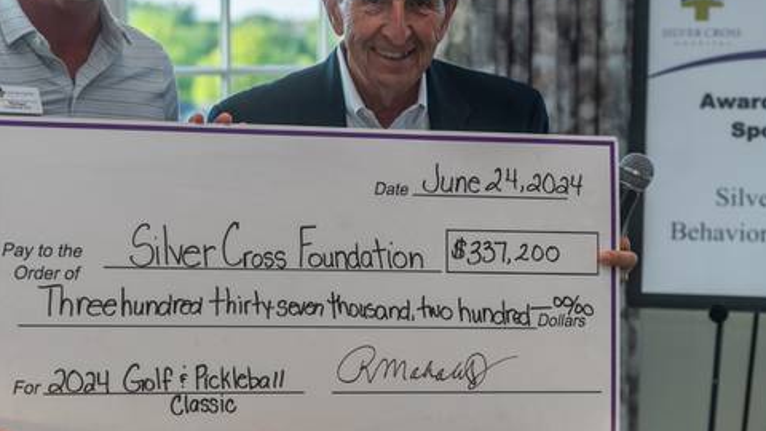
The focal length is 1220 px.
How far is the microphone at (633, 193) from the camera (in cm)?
156.9
